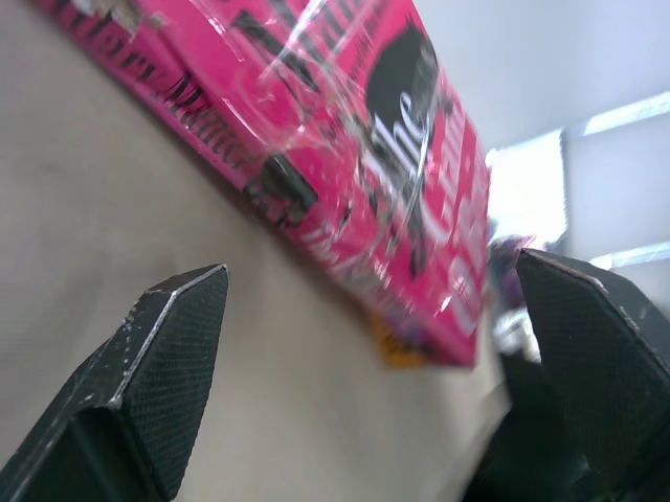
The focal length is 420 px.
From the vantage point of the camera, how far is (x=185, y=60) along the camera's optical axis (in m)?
0.095

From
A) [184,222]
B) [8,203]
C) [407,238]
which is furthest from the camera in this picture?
[407,238]

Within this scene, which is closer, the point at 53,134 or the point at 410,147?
the point at 53,134

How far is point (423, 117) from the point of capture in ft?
0.628

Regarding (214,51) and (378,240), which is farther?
(378,240)

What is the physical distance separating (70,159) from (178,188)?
2.7cm

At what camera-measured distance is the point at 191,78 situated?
0.322 feet

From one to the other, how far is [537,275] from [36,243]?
0.104 metres

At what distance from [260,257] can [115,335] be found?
72 millimetres

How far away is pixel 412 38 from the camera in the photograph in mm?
191

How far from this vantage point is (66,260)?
0.277 ft

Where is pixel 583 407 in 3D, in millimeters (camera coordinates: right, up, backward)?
(44, -27, -72)

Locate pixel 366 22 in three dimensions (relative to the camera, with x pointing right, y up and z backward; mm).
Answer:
(12, 88, -157)

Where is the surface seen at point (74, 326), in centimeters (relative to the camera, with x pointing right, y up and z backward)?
(-5.2, -1.5, -8.1)

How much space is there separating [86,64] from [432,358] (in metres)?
0.184

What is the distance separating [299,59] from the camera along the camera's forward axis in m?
0.118

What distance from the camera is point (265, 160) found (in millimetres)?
110

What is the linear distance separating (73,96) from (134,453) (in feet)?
0.257

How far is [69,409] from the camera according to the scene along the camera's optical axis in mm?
55

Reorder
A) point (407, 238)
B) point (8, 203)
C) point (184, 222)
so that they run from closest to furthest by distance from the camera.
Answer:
point (8, 203) < point (184, 222) < point (407, 238)

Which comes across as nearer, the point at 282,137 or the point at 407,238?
the point at 282,137

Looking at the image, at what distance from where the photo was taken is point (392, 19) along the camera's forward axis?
0.576ft
